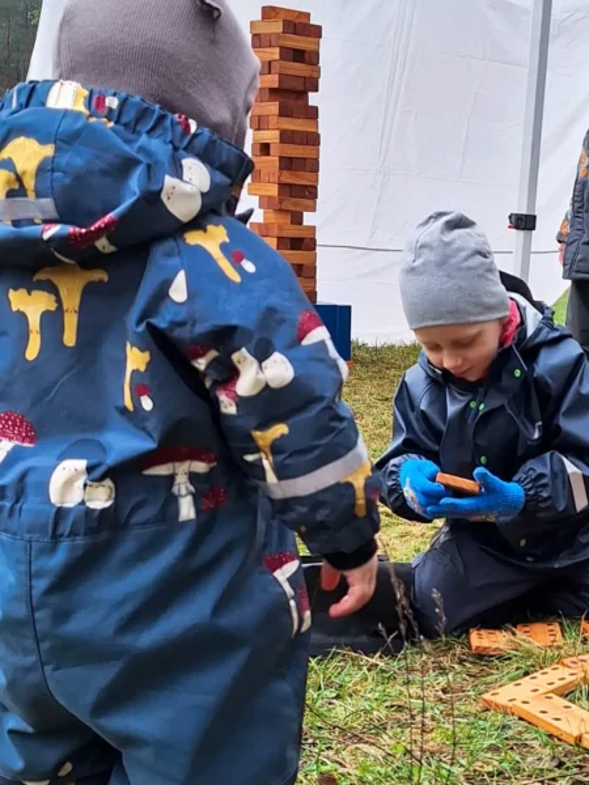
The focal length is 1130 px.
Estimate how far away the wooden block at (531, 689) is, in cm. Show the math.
Edges: (486, 707), (577, 670)
Actual size ≈ 18.1 cm
Apparent size = √((577 - 486)² + (707 - 670)²) = 98 px
Depth = focal length × actual size / apparent size = 1130 × 18.1 / 98 = 208.7 cm
